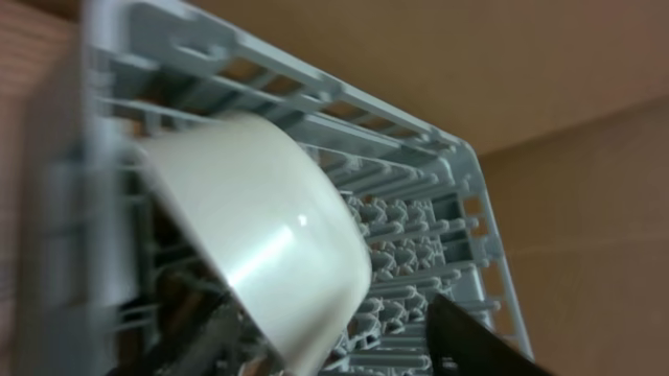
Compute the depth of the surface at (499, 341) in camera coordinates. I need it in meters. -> 0.067 m, roughly.
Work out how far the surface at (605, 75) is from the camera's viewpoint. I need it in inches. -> 15.5 in.
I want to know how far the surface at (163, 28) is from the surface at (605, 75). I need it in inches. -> roughly 18.4 in
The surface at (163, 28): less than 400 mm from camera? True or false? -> true
